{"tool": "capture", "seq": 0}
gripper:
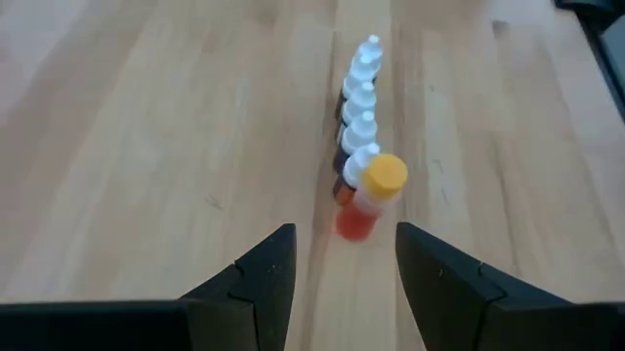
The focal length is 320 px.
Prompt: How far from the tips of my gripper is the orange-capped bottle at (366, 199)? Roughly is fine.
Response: 0.03 m

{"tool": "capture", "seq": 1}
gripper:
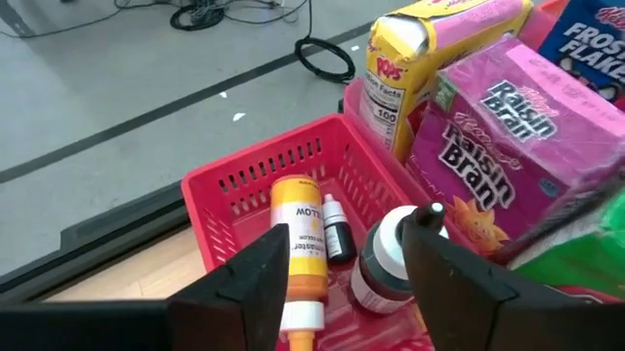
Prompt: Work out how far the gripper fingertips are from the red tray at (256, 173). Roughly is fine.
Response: 0.11 m

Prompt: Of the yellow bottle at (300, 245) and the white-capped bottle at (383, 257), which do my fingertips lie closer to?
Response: the white-capped bottle

